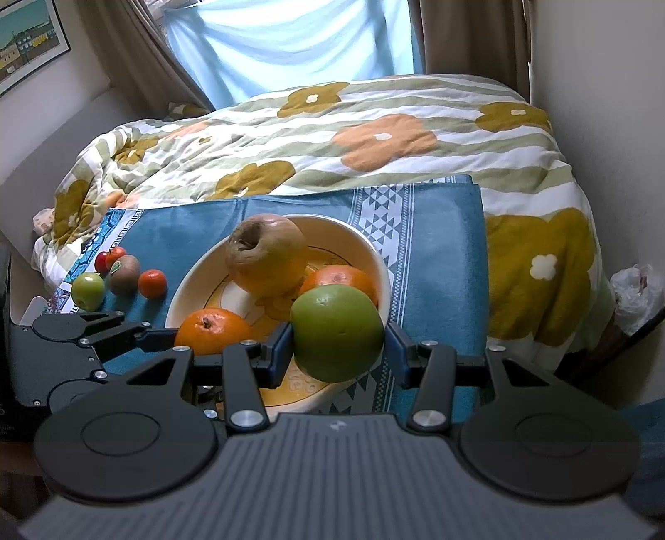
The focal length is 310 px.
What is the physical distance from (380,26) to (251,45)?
0.675m

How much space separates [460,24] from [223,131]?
109.1cm

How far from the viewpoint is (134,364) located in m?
0.269

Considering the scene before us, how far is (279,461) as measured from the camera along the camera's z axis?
45 millimetres

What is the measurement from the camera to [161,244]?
40.1 cm

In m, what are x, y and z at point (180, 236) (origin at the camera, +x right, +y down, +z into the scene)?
(-0.220, -0.029, 0.399)

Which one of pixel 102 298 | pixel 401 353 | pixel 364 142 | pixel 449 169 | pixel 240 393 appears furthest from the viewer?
pixel 364 142

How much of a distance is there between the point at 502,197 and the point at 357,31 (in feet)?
3.939

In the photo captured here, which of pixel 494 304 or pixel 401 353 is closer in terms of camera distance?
pixel 401 353

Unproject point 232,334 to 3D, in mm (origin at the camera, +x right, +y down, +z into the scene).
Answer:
(-69, 52, 194)

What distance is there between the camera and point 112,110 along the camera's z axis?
4.310ft

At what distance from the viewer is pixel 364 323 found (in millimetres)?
133

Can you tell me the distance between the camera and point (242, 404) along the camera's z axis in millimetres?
63

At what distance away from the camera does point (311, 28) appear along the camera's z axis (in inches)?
48.29

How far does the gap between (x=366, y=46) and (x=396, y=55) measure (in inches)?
6.04

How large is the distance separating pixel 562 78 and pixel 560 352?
0.904 meters

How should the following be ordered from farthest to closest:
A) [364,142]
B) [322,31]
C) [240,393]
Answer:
[322,31], [364,142], [240,393]

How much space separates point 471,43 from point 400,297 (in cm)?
131.6

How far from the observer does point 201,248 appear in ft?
1.211

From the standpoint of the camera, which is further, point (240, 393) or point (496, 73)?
point (496, 73)

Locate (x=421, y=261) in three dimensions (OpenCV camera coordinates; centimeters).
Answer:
(7.7, 0.4, 27.3)

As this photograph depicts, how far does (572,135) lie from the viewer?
29.28 inches
